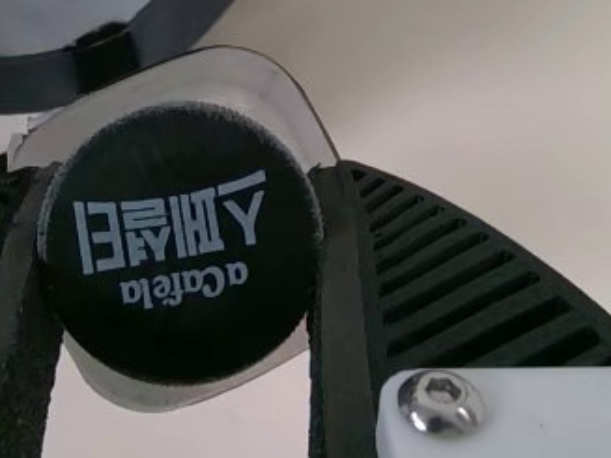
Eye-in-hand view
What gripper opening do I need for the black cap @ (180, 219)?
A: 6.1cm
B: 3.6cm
B

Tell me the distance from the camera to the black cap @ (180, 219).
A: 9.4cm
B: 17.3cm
A

